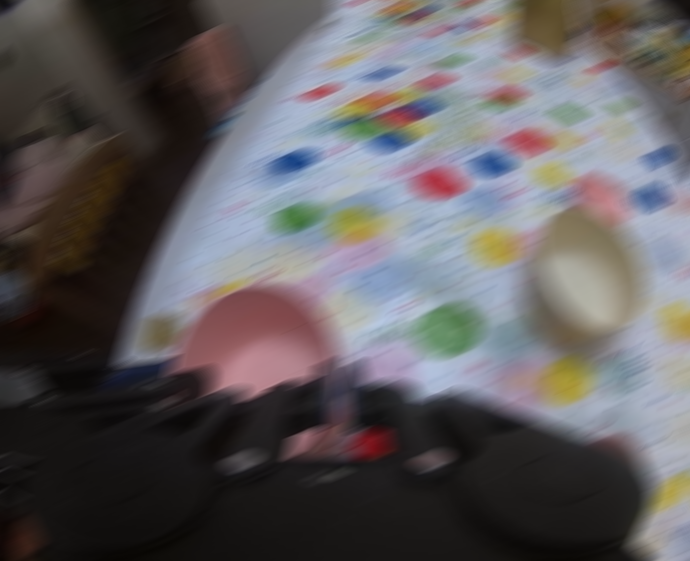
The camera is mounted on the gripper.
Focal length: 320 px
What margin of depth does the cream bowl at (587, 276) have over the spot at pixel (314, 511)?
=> I'd say 19.5 centimetres.
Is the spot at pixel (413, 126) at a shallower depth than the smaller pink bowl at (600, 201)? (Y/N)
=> N
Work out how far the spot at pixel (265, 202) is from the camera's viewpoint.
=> The depth is 35.5 centimetres.
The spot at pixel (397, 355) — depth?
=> Estimated at 25.4 centimetres.
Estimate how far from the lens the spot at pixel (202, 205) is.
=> It's about 37.9 centimetres away.
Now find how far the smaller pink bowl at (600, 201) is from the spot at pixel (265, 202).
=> Close to 40.1 centimetres.
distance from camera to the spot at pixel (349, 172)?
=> 35.2 centimetres or so.
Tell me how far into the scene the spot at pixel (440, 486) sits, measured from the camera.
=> I'd estimate 4.9 centimetres.
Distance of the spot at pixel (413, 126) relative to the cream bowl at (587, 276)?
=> 27.8 centimetres
